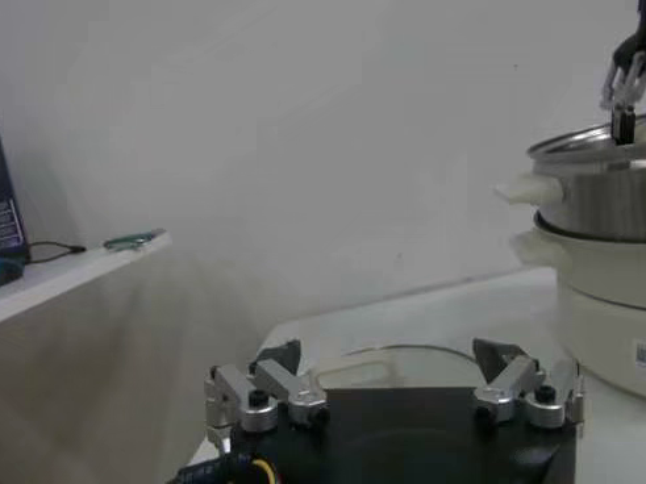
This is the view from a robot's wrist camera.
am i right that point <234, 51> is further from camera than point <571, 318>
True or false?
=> true
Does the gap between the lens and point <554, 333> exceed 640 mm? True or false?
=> false
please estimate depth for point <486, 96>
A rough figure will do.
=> From the lens, point <486, 96> is about 651 mm away.
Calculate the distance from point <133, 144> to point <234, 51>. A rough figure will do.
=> Straight-line distance, point <133, 144> to point <234, 51>: 232 mm.
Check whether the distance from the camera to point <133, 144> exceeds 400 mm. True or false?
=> true
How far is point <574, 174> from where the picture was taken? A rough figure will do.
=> The camera sees point <574, 174> at a depth of 331 mm.
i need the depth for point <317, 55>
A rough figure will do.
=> Along the camera's viewing axis, point <317, 55> is 679 mm out.
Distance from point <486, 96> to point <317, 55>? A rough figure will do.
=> Point <486, 96> lies at a distance from point <317, 55> of about 270 mm.
